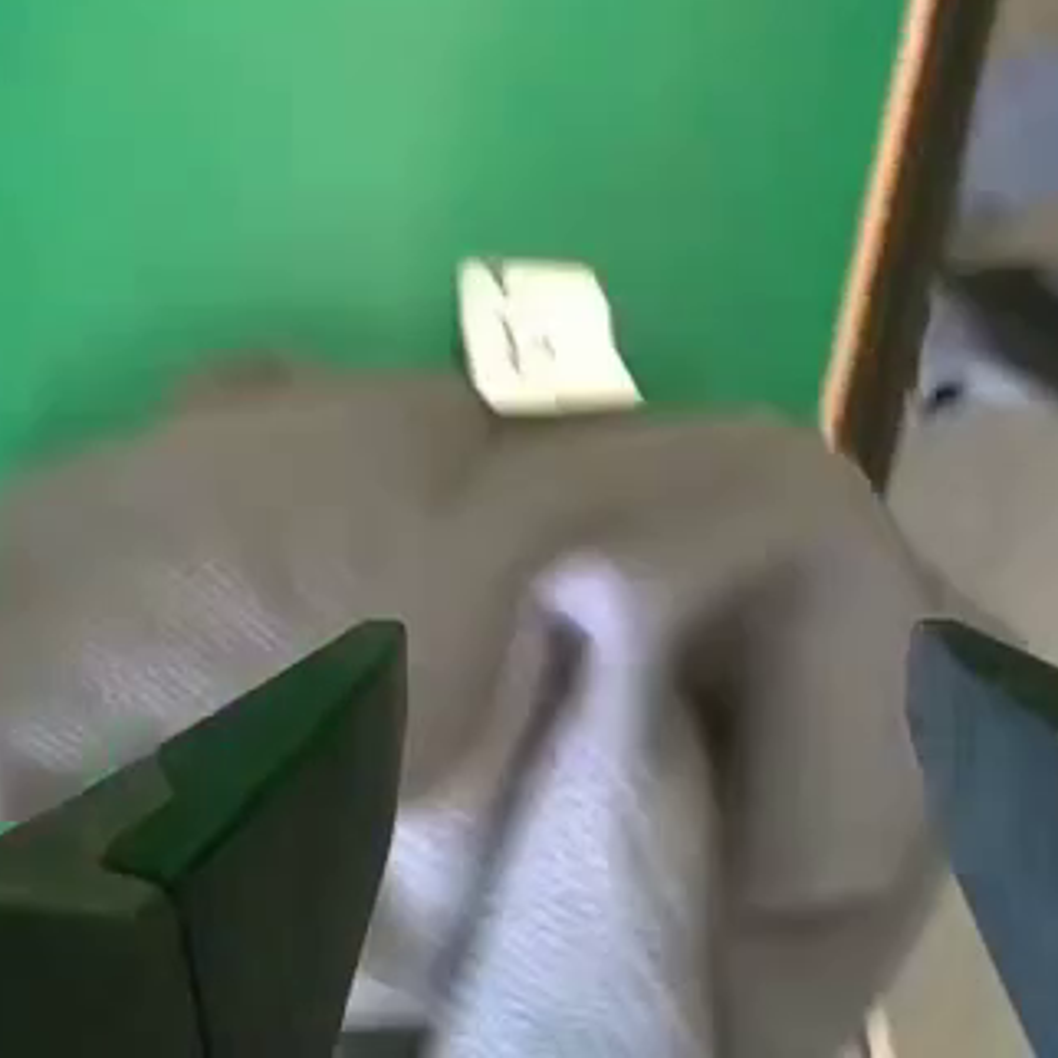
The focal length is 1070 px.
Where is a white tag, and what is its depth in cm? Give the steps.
Position in the image: (537, 317)
Endpoints: (464, 336), (612, 336)
Span in pixels = 612 - 464 = 148 px
Real span ≈ 3.9 cm
Distance = focal length · real span / span in pixels = 1070 · 3.9 / 148 = 28.2 cm
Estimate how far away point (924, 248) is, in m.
0.311
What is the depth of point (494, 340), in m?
0.260
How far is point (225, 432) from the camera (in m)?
0.220
